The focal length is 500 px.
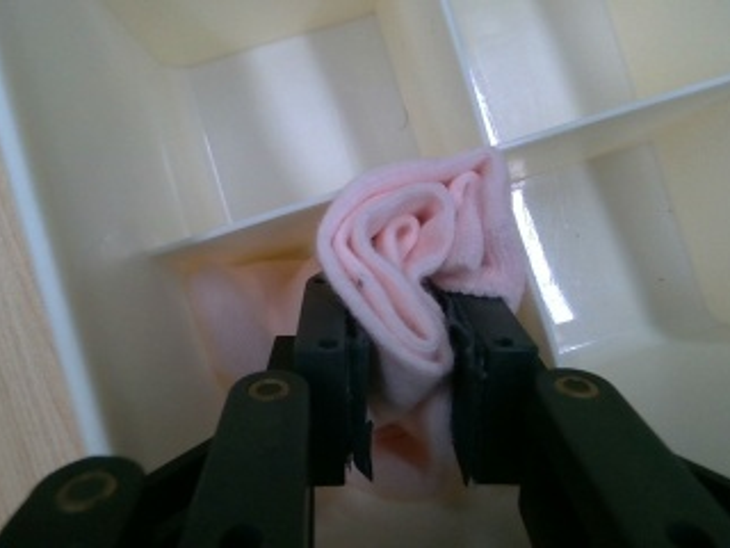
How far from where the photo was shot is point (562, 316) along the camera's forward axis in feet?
0.455

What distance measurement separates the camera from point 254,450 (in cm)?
5.6

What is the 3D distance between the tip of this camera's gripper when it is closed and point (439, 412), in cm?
3.3

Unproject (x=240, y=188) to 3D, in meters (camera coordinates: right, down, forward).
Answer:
(-0.034, -0.024, 0.136)

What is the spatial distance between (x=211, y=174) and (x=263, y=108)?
24 mm

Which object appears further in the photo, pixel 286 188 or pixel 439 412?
pixel 286 188

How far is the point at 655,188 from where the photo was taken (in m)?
0.140

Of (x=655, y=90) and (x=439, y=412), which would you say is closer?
(x=439, y=412)

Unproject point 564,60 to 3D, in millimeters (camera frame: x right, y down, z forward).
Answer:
(57, -61, 141)

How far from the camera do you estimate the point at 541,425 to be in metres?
0.066

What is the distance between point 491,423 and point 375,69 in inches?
4.09

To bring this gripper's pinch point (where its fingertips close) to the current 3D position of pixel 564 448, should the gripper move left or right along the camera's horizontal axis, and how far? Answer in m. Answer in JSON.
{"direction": "right", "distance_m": 0.018}

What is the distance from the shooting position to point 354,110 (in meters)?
0.139

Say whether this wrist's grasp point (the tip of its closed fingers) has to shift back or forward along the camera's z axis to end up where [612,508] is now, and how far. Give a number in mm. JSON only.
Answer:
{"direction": "back", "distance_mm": 63}

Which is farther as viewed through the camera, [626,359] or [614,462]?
[626,359]

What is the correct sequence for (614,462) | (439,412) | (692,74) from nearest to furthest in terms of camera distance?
1. (614,462)
2. (439,412)
3. (692,74)

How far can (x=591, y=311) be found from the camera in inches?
5.47

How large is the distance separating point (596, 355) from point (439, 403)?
0.244ft

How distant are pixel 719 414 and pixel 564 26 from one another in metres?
0.116

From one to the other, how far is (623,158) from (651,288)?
0.122 ft

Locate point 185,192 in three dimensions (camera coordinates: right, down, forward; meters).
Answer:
(-0.050, -0.023, 0.137)

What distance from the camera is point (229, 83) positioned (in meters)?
0.137

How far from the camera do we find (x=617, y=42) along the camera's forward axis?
0.463 feet

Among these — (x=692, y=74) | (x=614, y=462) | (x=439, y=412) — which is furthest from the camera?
(x=692, y=74)

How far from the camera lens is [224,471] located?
0.174 feet

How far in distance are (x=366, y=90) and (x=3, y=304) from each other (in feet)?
0.384

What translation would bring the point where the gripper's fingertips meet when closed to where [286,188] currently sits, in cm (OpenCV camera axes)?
(-2.8, -3.0, 2.4)
